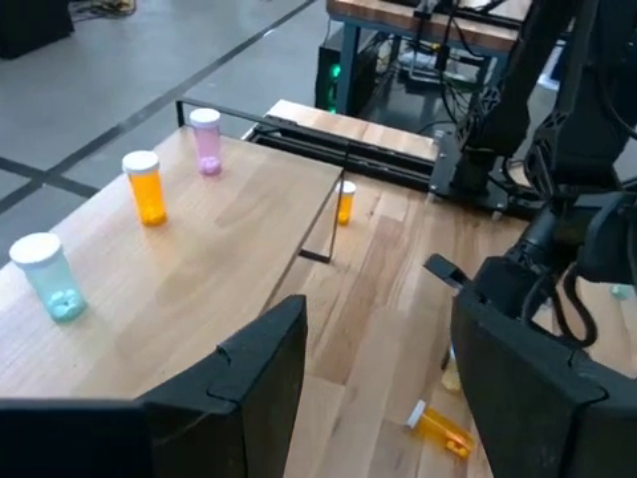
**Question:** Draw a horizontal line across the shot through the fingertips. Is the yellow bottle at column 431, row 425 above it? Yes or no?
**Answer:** No.

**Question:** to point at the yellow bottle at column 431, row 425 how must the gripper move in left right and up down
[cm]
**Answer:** right by 7.0, down by 25.2

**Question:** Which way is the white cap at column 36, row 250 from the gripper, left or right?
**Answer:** left

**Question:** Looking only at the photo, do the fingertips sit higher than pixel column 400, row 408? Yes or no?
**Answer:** Yes.

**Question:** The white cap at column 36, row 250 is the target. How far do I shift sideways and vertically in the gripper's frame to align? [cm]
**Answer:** left by 20.3, down by 3.9

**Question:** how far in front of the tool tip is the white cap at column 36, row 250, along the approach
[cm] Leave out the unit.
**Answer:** 14.9

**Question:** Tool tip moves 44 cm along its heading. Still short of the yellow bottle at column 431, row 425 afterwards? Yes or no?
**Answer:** No.

